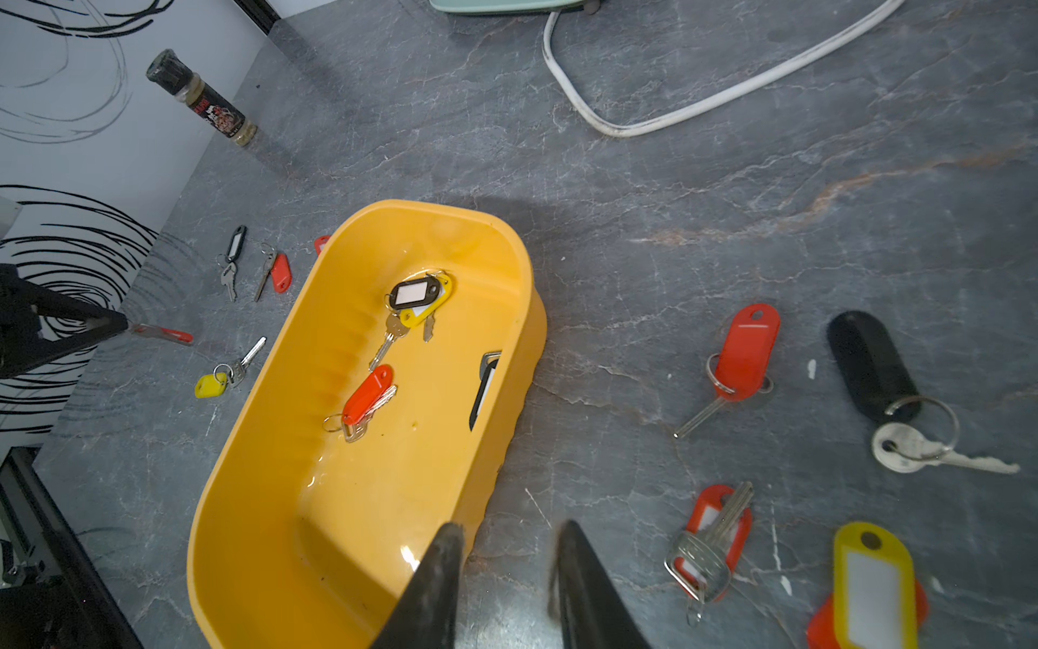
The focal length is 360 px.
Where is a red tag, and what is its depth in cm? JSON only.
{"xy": [744, 359], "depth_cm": 17.5}
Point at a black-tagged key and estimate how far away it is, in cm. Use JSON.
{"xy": [877, 379], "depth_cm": 15.9}
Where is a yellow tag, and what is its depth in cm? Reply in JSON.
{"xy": [873, 575], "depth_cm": 13.9}
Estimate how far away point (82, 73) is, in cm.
49.8
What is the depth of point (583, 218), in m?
0.251
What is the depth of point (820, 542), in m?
0.153
